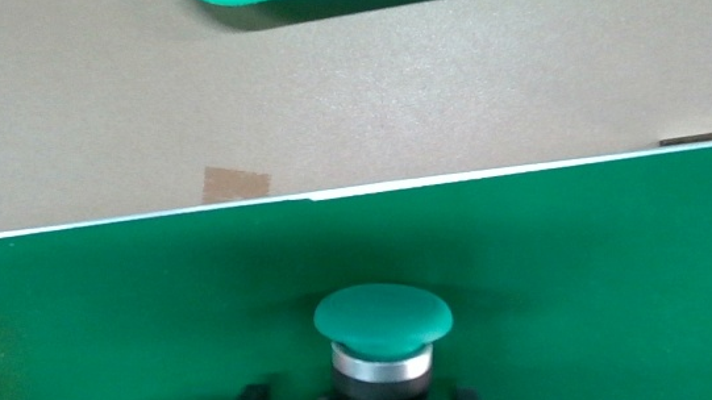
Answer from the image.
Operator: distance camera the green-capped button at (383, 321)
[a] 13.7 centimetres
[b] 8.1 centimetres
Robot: a
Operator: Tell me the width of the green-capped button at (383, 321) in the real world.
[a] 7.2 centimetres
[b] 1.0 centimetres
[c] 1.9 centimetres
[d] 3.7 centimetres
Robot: d
